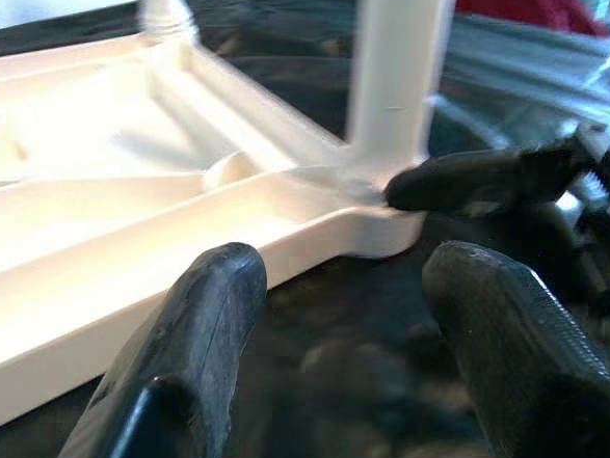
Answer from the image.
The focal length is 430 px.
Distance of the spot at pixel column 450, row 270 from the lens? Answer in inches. Approx. 3.5 in
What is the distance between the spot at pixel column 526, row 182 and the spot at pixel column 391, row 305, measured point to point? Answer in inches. Approx. 3.1 in
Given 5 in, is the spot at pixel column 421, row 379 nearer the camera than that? No
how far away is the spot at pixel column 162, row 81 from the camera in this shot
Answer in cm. Approx. 32.0 cm
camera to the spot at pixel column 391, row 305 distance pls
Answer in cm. Approx. 18.7 cm
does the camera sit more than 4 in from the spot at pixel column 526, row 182 Yes
